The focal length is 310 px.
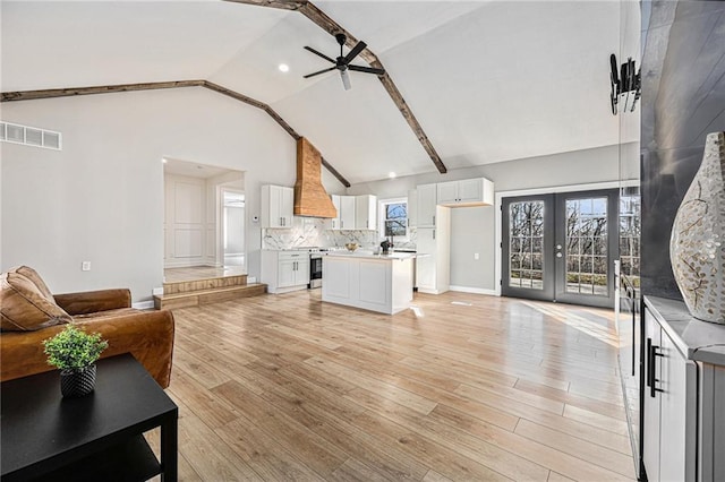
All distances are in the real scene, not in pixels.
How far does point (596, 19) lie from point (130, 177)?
6869 mm

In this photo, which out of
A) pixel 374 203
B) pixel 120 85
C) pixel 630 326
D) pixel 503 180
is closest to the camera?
pixel 630 326

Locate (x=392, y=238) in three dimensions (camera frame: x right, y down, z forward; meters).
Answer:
(0.80, -0.08, 8.16)

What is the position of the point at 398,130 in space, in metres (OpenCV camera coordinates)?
(0.74, -2.29, 6.34)

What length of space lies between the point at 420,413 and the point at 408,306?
3124 mm

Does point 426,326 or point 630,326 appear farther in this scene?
point 426,326

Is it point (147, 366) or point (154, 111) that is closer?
point (147, 366)

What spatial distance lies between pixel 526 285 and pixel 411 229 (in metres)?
2.82

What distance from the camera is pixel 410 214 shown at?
7.38m

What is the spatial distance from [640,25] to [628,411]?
2.38 m

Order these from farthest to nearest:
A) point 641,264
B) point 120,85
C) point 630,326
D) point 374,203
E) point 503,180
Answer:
1. point 374,203
2. point 503,180
3. point 120,85
4. point 630,326
5. point 641,264

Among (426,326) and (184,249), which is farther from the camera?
(184,249)

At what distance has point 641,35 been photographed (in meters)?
1.61

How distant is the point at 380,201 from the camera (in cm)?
832

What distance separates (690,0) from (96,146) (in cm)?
648

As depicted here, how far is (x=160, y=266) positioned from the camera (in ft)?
17.7

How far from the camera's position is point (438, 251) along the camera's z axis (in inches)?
260

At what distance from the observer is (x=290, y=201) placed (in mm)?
7355

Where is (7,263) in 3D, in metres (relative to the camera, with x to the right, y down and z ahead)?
(-4.69, 0.29, 4.04)

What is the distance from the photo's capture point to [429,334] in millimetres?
3830

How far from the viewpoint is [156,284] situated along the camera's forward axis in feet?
17.5

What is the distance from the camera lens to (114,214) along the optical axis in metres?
4.92

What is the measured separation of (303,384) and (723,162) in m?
2.67
